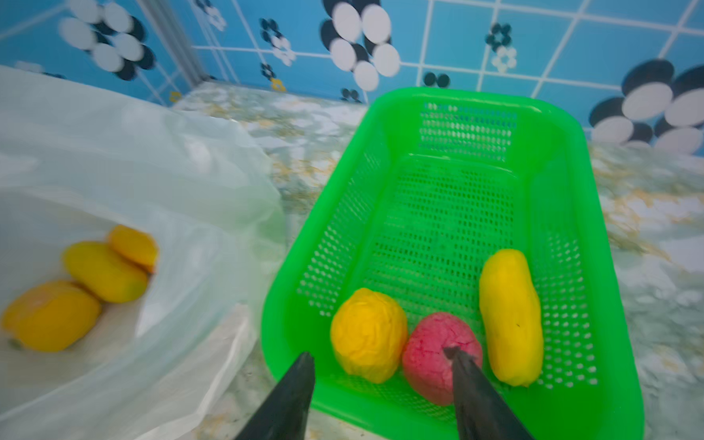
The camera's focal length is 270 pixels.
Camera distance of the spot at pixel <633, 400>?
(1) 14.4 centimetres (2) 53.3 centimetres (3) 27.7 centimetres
1
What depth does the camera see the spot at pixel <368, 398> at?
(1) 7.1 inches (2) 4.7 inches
1
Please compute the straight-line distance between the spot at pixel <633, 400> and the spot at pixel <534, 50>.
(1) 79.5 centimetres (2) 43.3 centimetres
2
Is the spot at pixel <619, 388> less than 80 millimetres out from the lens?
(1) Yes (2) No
2
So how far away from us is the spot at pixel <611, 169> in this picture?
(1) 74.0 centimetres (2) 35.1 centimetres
2
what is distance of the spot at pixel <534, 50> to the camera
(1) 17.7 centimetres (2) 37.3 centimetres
2
